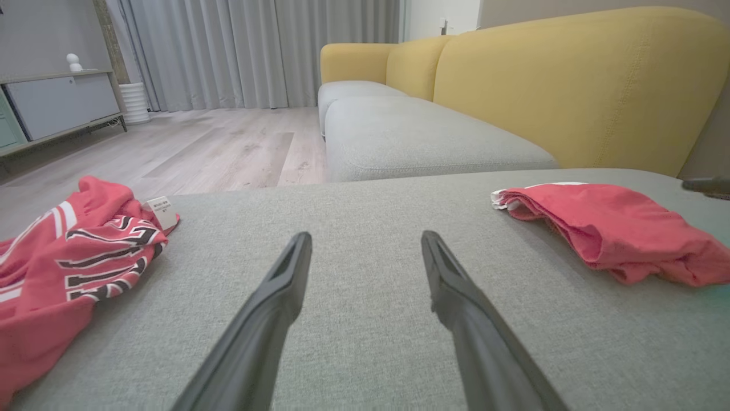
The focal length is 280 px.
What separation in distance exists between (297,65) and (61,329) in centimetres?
362.5

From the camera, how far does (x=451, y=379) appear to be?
6.46 inches

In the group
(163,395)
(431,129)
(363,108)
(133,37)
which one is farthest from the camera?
(133,37)

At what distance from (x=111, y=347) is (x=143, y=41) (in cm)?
403.3

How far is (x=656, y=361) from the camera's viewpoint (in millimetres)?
171

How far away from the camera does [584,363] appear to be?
6.75 inches

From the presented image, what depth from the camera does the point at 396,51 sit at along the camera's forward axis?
224.1 cm

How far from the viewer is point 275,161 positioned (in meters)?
1.652

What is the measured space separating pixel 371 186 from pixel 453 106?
112.1cm

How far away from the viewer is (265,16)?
2.946 meters

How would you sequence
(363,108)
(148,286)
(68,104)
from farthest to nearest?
(68,104) → (363,108) → (148,286)

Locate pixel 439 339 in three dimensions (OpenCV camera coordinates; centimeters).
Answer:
(5.0, 8.1, 18.5)

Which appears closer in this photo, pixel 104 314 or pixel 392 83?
pixel 104 314

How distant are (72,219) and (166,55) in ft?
12.464

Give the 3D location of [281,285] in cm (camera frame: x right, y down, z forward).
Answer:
(-2.3, 1.8, 7.6)

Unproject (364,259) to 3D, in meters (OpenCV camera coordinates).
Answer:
(-0.001, 0.038, 0.252)

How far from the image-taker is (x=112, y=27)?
2.329 meters

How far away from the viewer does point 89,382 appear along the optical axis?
15.9 cm

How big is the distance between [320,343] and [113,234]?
200 mm

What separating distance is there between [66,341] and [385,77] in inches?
110.25

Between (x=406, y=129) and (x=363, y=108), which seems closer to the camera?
(x=406, y=129)

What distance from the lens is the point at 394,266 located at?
0.242 metres

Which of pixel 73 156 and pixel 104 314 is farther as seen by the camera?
pixel 73 156
